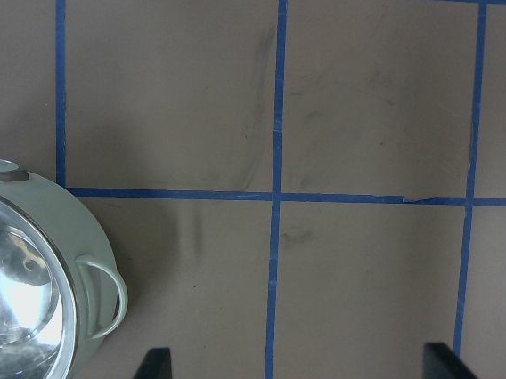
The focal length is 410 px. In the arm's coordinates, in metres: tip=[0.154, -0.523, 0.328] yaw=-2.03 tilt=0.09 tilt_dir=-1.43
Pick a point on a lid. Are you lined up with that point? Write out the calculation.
Lid: at (26, 321)
Spot straight below the gripper: (254, 238)
Offset right in the picture ≈ -0.232 m
Offset up in the picture ≈ -0.070 m
Picture right, in the arm's axes = (cos(yaw), sin(yaw)) = (cos(-2.03), sin(-2.03)) = (-0.443, -0.896)
Picture up, in the arm's axes = (-sin(yaw), cos(yaw)) = (0.896, -0.443)
Move = offset right * picture right + offset up * picture up = -0.232 * (-0.443, -0.896) + (-0.070) * (0.896, -0.443) = (0.040, 0.239) m
Target = tip + move = (0.154, -0.523) + (0.040, 0.239) = (0.194, -0.284) m
Distance to move = sqrt(0.040^2 + 0.239^2) = 0.242 m
Lined up (within 0.02 m)? 0.242 >= 0.02, so no
